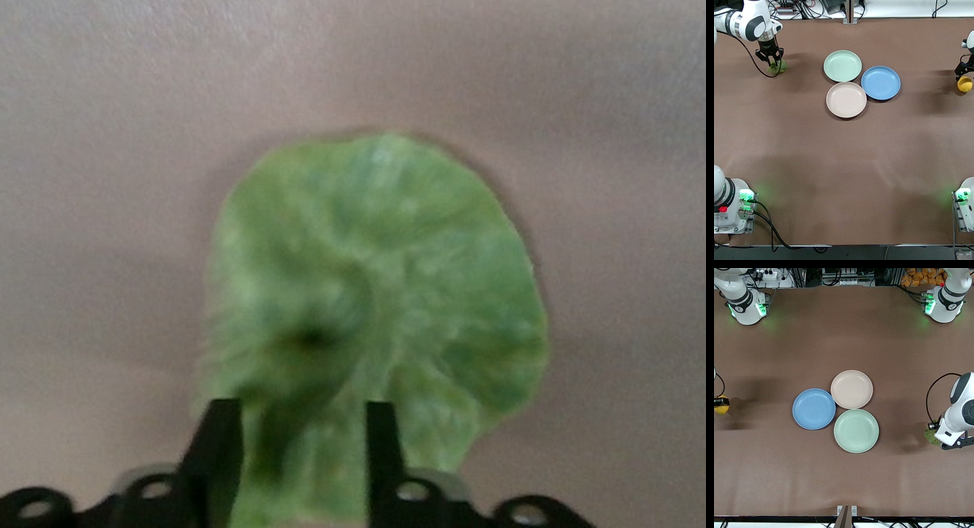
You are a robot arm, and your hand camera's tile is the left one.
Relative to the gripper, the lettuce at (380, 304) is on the right.
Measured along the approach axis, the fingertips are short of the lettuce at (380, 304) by 21mm.
